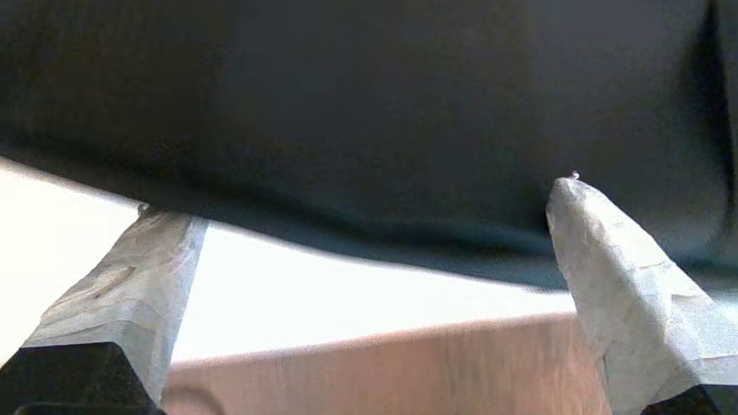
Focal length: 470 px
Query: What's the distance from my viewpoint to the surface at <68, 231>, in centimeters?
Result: 45.3 cm
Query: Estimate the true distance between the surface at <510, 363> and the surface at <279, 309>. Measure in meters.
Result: 0.436 m
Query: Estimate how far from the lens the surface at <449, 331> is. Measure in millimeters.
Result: 830 mm
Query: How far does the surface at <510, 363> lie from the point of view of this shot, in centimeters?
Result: 85.1 cm
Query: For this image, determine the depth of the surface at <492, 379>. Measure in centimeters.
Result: 83.8 cm
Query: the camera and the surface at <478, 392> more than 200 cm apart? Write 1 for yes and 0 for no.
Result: 0
